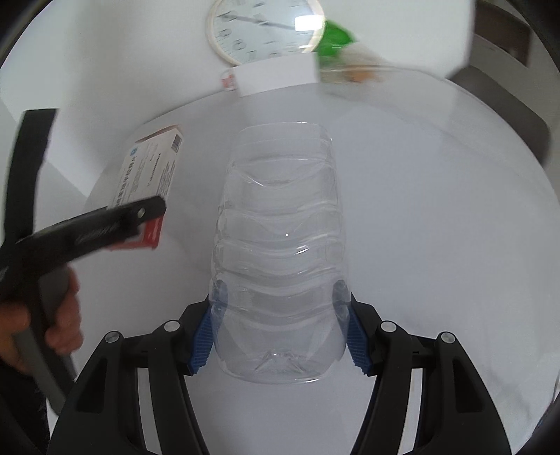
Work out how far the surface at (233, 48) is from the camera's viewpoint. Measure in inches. 14.4 inches
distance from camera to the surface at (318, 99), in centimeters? 39.6 centimeters
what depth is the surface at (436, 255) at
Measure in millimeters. 219 millimeters
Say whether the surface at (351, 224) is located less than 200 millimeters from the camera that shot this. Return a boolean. false
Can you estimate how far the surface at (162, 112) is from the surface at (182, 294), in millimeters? 550 millimeters
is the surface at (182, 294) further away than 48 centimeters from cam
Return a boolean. false
